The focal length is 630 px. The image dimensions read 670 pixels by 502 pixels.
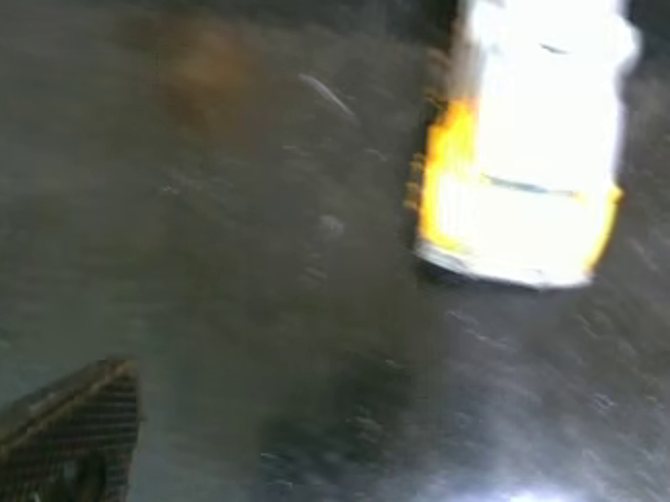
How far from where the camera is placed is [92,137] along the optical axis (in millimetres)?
251

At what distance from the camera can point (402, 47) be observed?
0.257 m

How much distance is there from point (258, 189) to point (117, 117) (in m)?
0.063

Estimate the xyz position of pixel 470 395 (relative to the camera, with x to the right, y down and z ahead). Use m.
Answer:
(0.048, 0.051, 0.222)

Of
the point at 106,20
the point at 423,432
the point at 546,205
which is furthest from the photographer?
the point at 106,20

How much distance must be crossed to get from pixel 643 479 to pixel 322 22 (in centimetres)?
21.3

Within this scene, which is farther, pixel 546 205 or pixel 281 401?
pixel 281 401

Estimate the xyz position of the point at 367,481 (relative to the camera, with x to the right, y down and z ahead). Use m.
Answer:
(0.012, 0.077, 0.217)

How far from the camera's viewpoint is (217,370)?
228 mm

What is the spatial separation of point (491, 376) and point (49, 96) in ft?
0.658

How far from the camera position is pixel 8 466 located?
0.254ft

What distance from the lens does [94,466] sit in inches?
3.73

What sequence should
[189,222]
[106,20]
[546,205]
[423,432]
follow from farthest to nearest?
[106,20] > [189,222] > [423,432] > [546,205]

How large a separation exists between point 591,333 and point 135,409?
173mm

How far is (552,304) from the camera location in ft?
0.752

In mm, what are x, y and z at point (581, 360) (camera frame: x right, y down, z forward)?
(90, 40, 224)

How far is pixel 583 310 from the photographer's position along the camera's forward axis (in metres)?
0.228

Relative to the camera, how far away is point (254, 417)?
223 millimetres

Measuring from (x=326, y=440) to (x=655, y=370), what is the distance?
0.398 feet

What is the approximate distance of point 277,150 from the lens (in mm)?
247

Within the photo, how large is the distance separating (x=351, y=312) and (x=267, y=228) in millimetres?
44

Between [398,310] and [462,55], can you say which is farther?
[398,310]

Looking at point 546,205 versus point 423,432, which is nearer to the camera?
point 546,205
